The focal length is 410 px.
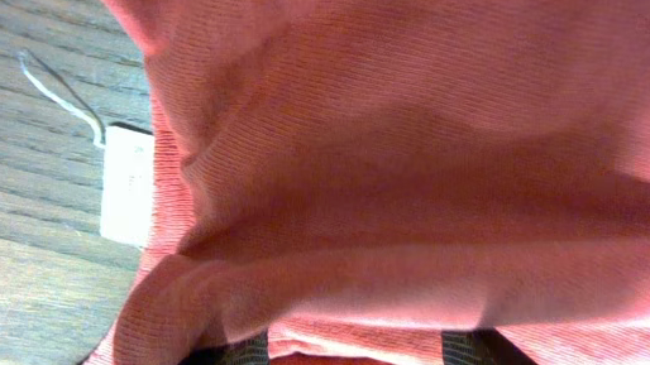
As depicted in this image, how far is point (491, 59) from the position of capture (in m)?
0.07

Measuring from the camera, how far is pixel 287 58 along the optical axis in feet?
0.25

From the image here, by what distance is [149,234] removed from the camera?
0.338 feet

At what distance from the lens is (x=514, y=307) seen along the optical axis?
0.08m

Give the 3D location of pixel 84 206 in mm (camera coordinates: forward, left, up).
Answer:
(100, 56, -6)

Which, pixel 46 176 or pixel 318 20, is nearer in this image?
pixel 318 20

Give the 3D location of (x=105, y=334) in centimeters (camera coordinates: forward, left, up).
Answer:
(12.6, 6.5, -4.5)

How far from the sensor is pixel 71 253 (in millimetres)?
108

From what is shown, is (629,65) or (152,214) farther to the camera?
(152,214)

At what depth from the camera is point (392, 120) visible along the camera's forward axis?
81 mm

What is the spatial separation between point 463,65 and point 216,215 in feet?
0.19

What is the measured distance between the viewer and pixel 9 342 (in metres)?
0.13

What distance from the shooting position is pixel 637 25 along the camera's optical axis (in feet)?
0.23

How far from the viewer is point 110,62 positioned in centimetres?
8.1

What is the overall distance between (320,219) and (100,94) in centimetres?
5.1

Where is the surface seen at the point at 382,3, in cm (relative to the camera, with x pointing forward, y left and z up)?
(7.1, -1.0, 3.1)

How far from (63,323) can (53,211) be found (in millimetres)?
42

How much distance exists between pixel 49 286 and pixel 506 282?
116 mm

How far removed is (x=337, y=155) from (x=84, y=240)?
0.07 metres

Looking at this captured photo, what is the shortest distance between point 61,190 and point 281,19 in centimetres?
6.5
